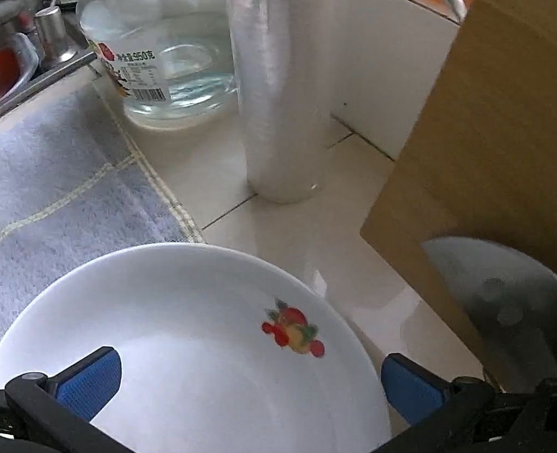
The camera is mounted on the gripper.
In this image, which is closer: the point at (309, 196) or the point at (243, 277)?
the point at (243, 277)
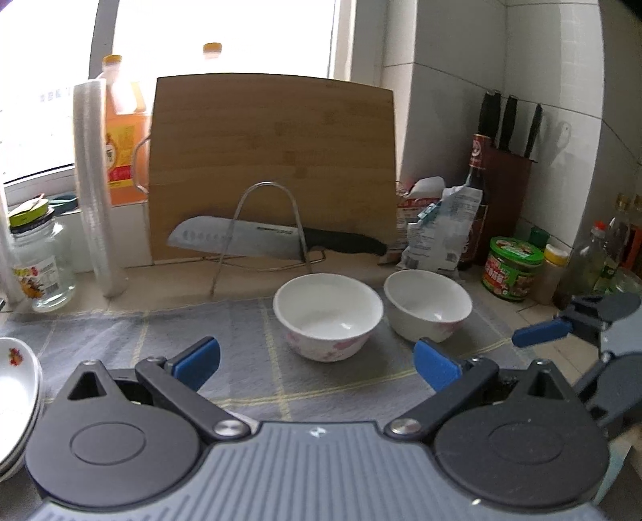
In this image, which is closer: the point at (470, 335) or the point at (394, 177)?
the point at (470, 335)
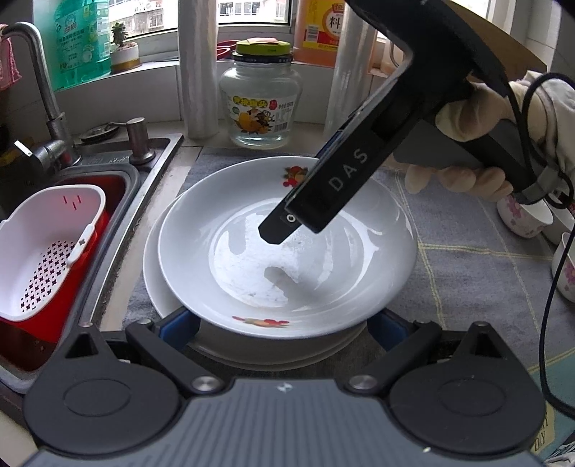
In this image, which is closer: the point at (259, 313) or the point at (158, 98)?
the point at (259, 313)
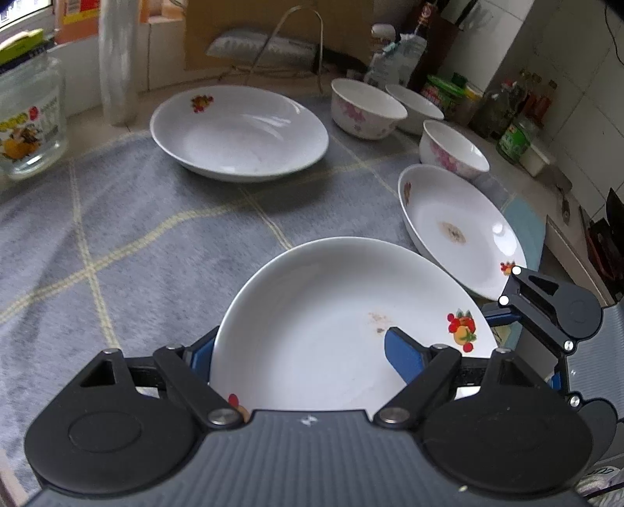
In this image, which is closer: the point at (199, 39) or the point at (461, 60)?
the point at (199, 39)
